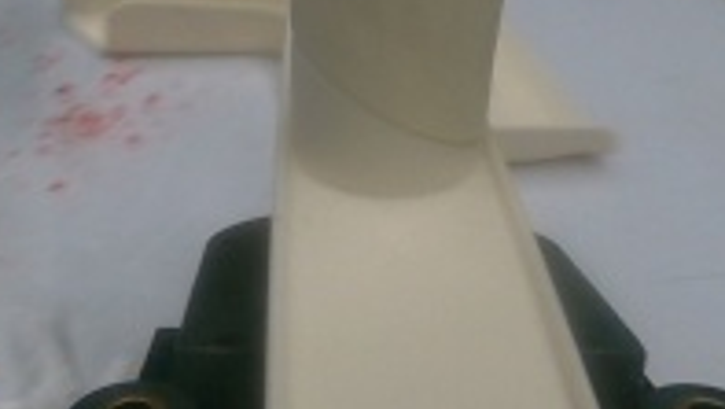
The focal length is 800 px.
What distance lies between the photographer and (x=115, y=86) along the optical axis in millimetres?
278

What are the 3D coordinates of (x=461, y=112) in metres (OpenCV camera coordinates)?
(0.012, -0.011, 0.102)

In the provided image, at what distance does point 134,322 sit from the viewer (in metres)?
0.204

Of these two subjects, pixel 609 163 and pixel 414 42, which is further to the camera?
pixel 609 163

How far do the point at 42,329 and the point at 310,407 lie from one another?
143mm

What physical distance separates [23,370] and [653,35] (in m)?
0.314

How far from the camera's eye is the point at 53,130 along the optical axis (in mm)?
254

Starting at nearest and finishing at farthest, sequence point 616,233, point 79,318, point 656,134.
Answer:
point 79,318, point 616,233, point 656,134

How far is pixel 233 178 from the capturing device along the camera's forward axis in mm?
253

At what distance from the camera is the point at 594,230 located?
0.269 m

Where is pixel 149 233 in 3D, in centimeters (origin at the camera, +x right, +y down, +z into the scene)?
(-6.2, 0.9, 22.8)

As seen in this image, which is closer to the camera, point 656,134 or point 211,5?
point 211,5

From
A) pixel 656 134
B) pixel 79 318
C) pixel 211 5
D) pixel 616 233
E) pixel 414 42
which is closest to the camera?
pixel 414 42

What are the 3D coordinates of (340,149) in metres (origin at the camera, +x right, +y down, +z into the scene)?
(-0.003, -0.007, 0.100)

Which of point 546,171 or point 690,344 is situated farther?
point 546,171

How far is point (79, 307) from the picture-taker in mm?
204

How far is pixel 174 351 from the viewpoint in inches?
3.26

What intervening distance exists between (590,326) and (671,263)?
0.189 m

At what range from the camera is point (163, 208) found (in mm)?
238

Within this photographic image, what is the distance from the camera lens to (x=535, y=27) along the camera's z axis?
367 mm

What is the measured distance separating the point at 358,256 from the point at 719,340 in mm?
186

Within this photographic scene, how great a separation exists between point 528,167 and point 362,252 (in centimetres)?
20.4
